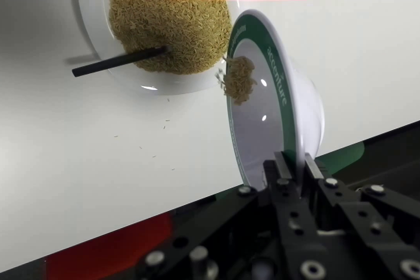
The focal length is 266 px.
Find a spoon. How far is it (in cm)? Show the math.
Position in the image: (113, 62)
Endpoints: (72, 72), (169, 48)
Span in pixels = sqrt((169 - 72)**2 + (72 - 48)**2) = 100 px
True span ~ 13.6 cm
Distance from the camera = focal length * true span / span in pixels = 266 * 13.6 / 100 = 36.2 cm
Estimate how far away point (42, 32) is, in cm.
36.1
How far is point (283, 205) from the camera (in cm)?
10.3
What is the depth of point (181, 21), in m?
0.380
